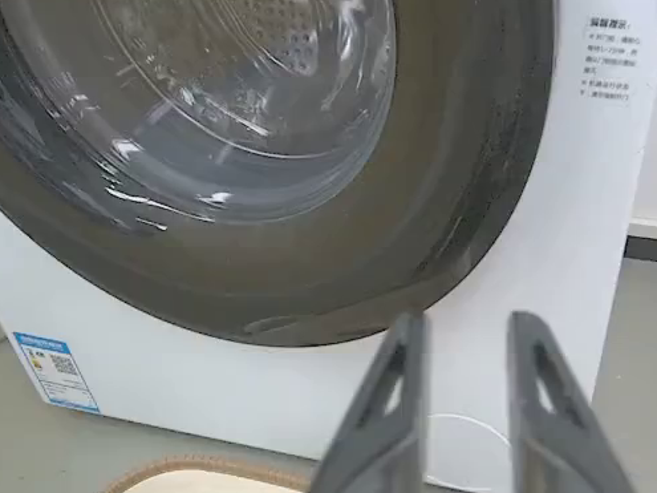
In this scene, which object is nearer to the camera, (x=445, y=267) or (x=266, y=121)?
(x=445, y=267)

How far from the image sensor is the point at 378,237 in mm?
457

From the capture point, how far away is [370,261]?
1.530ft

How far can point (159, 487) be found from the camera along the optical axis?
1.846 feet

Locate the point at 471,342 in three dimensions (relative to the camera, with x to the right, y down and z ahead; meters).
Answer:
(0.116, 0.077, 0.519)

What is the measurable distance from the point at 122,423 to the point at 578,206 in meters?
0.615

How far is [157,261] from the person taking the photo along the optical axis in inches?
22.29

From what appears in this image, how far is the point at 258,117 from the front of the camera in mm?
541

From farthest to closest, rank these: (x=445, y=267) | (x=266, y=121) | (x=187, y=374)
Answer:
(x=187, y=374) → (x=266, y=121) → (x=445, y=267)

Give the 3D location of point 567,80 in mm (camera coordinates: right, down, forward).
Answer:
(141, -100, 378)

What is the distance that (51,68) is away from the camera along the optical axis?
557 mm

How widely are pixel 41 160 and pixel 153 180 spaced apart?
0.268 ft

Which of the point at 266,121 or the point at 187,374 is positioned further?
the point at 187,374

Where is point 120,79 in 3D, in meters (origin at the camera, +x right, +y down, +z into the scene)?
(-0.161, -0.132, 0.567)

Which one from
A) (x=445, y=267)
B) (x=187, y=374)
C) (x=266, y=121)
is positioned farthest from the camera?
(x=187, y=374)

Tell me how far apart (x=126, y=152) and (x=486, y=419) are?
1.237 feet

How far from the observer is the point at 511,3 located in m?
0.327

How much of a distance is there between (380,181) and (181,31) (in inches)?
7.93

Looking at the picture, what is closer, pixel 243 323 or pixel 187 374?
pixel 243 323

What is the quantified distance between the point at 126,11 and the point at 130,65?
1.66 inches

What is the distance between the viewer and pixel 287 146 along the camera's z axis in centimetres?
54.0

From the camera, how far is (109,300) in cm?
66.1

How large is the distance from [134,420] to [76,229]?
29.0 cm
